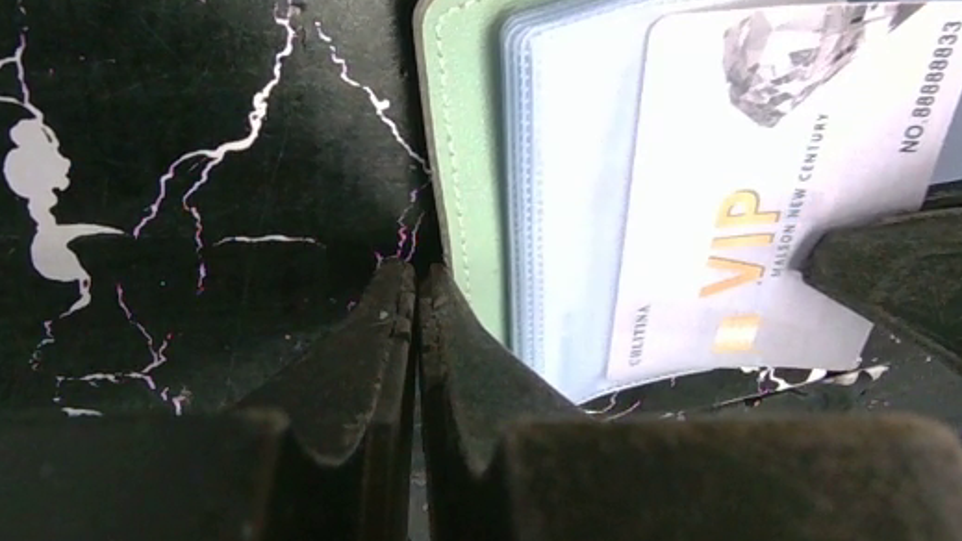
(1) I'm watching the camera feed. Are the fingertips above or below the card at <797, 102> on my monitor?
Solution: The fingertips appear below the card at <797, 102> in the picture.
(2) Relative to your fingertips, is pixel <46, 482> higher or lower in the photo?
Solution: In the photo, pixel <46, 482> appears lower than the fingertips.
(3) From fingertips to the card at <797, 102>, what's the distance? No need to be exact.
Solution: The separation between the fingertips and the card at <797, 102> measures 3 inches.
